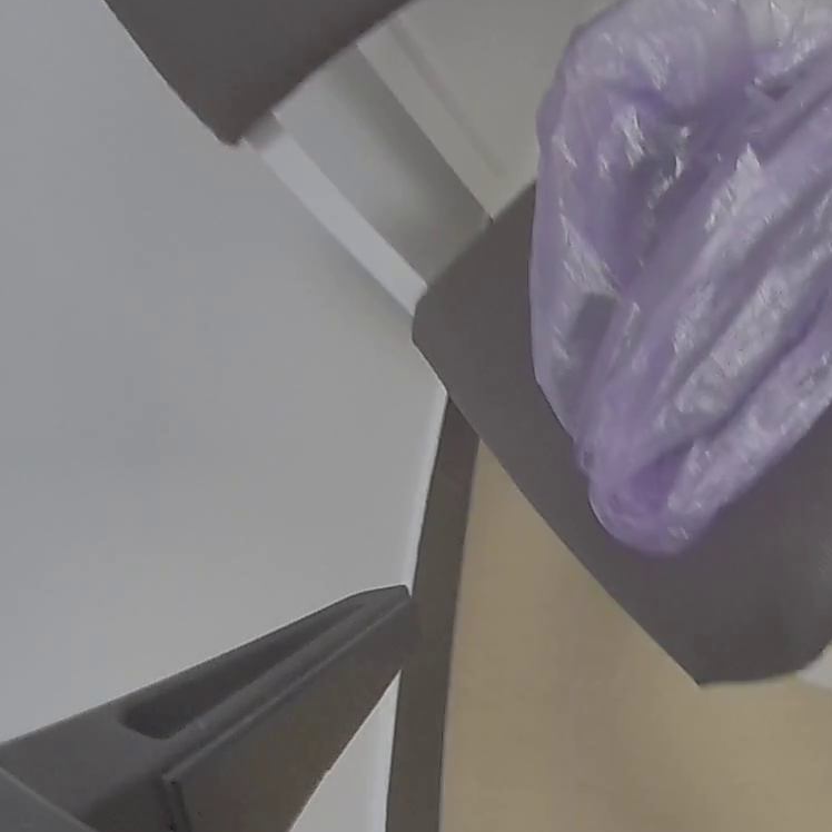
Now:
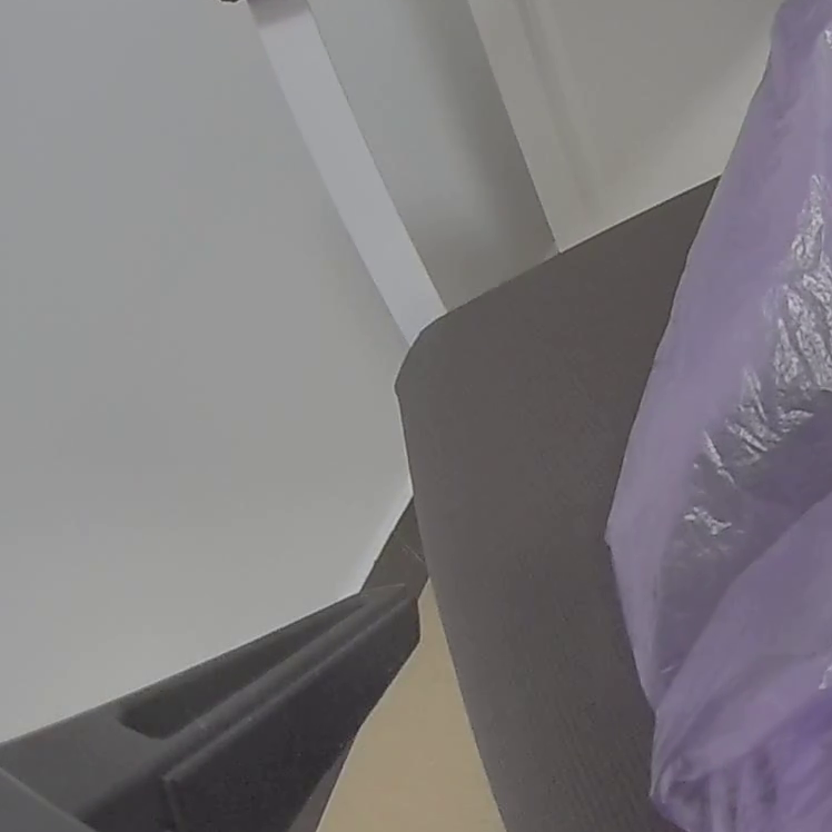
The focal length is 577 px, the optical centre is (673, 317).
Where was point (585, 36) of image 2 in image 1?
[458, 53]
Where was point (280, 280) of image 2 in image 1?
[286, 306]
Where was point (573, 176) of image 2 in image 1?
[484, 160]
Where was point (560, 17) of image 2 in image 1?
[434, 45]
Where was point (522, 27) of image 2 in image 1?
[408, 60]
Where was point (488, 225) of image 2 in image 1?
[433, 214]
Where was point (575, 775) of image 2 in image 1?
[547, 455]
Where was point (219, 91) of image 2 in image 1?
[191, 180]
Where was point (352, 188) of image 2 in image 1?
[347, 229]
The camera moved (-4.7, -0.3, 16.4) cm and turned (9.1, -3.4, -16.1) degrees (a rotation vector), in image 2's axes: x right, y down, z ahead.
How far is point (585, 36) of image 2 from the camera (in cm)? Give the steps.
Same point in image 1: (458, 53)
Lens distortion: too large to triangulate
Depth by eye ~ 44.5 cm
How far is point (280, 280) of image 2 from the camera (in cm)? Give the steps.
Same point in image 1: (286, 306)
Lens distortion: too large to triangulate
Depth by eye ~ 49.6 cm
